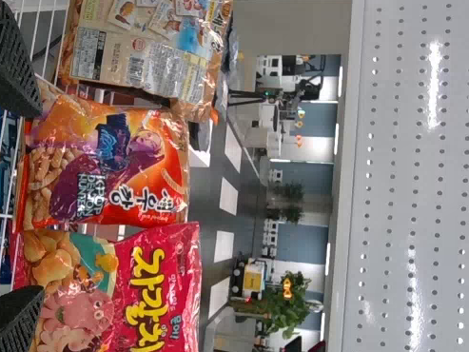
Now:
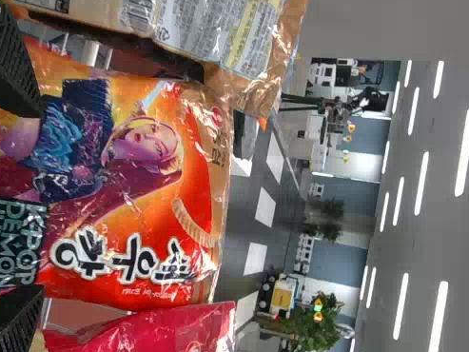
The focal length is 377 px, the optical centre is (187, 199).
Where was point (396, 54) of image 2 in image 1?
[324, 50]
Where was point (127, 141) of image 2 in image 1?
[137, 142]
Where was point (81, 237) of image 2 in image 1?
[121, 189]
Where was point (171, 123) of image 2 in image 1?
[157, 131]
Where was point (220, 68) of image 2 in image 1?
[178, 100]
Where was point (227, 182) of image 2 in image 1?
[188, 159]
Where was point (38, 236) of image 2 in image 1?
[103, 189]
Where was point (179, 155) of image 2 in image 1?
[162, 147]
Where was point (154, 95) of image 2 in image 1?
[147, 118]
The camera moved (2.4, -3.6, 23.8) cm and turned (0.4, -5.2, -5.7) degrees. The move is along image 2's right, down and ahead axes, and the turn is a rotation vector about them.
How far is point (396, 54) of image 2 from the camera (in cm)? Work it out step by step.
In image 1: (324, 50)
Lens distortion: small
Corrected for the turn = (324, 50) rotated by (-0.4, 5.2, 5.7) degrees = (378, 64)
Shift in x = 378 - 396 = -18 px
Pixels from centre = 378 - 187 = 191 px
Depth = (focal length × move right - pixels from centre × move ahead) / shift = (377 × 2.4 - 191 × 23.8) / (-18) = (904.8 - 4545.8) / (-18) = -3641 / (-18) = 202.3 cm
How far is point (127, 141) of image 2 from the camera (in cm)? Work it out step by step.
In image 1: (137, 142)
Lens distortion: small
Corrected for the turn = (137, 142) rotated by (-0.4, 5.2, 5.7) degrees = (177, 142)
Shift in x = 177 - 127 = 50 px
Pixels from centre = 177 - 187 = -10 px
Depth = (focal length × move right - pixels from centre × move ahead) / shift = (377 × 2.4 - (-10) × 23.8) / 50 = (904.8 - (-238)) / 50 = 1142.8 / 50 = 22.9 cm
